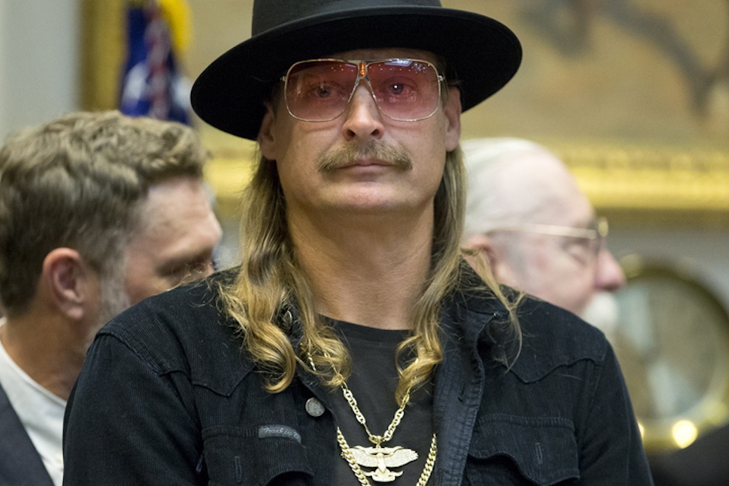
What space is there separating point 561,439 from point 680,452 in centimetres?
402

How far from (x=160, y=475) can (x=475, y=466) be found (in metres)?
0.61

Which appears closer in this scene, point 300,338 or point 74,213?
point 300,338

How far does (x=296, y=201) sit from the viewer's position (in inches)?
181

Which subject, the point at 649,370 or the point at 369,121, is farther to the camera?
the point at 649,370

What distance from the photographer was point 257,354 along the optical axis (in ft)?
13.7

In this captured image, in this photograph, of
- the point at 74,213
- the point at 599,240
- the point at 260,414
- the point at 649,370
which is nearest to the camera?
the point at 260,414

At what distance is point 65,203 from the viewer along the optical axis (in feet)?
17.6

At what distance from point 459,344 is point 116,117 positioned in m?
1.51

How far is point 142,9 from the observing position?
10008mm

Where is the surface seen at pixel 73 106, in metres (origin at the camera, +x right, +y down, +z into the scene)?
(-1.29, -0.61, 10.48)

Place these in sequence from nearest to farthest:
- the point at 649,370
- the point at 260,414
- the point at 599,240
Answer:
the point at 260,414, the point at 599,240, the point at 649,370

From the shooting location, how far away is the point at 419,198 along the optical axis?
4.46m

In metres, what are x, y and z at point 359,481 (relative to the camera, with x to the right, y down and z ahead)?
(-0.01, 0.41, 4.08)

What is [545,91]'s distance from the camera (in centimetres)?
1172

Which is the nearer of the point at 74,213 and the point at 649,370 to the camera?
the point at 74,213

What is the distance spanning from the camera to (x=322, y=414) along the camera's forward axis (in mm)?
4152

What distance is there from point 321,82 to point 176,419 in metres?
0.80

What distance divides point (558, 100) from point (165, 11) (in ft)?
8.46

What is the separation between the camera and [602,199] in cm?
1152

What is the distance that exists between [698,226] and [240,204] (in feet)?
23.4

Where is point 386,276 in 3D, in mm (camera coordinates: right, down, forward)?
(43, 65, 4559)

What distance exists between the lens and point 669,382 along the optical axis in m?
11.6
